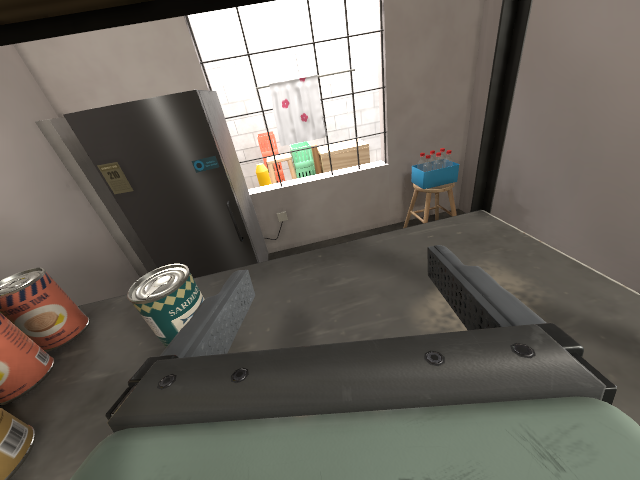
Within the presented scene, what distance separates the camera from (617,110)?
3.830 ft

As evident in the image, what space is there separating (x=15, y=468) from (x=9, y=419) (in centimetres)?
3.7

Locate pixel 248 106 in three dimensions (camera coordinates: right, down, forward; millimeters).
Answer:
(-966, -1804, 3468)

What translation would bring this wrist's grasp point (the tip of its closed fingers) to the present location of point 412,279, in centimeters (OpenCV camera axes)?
(10.1, 2.8, 14.9)

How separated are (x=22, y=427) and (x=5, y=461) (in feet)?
0.079

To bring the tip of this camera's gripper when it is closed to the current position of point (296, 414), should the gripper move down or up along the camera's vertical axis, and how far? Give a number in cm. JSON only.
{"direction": "down", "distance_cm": 1.9}

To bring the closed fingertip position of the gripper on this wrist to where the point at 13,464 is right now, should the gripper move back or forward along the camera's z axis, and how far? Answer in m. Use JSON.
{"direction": "forward", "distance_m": 0.038}

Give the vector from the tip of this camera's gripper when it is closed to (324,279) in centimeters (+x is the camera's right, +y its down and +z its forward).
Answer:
(-0.5, 3.2, 17.6)

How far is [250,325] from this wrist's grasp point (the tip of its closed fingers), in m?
0.174

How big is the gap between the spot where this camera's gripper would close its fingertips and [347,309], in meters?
0.139

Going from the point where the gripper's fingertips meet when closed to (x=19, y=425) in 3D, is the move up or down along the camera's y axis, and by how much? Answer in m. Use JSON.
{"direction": "down", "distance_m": 0.134}

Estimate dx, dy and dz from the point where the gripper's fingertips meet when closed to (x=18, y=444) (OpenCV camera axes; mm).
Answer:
(-252, 144, 43)

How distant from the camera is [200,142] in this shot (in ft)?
4.192

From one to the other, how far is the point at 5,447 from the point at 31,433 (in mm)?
24

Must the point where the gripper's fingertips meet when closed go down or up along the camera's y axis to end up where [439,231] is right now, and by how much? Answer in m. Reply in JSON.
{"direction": "up", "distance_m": 0.033}

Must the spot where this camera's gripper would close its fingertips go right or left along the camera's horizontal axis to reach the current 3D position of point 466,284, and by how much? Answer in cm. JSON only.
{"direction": "right", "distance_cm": 5.3}

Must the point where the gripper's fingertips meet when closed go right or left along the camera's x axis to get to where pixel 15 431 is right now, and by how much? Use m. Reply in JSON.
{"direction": "left", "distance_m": 0.256}

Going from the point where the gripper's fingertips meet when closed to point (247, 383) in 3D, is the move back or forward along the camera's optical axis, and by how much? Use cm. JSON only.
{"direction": "back", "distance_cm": 9.7}

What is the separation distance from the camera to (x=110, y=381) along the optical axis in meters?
0.258

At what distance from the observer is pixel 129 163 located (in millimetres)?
1258
